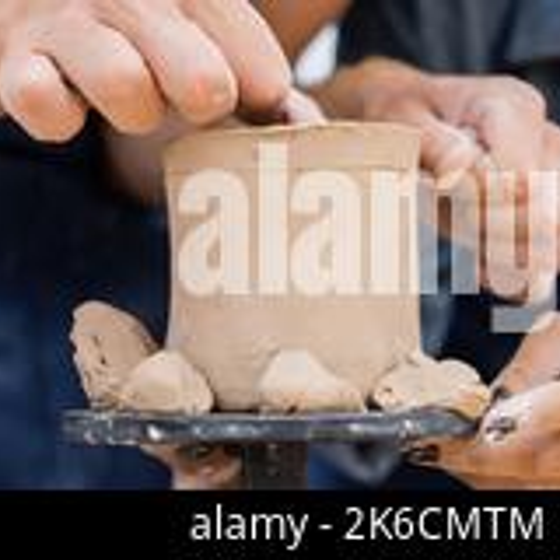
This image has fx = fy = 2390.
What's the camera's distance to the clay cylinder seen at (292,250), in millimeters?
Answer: About 928 millimeters
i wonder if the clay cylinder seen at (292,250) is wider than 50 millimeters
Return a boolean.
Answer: True
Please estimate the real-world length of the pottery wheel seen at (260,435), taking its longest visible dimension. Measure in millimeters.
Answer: About 151 millimeters
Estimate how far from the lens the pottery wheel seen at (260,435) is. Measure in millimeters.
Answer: About 868 millimeters
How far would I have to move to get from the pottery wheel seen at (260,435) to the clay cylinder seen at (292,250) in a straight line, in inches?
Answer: About 3.6 inches
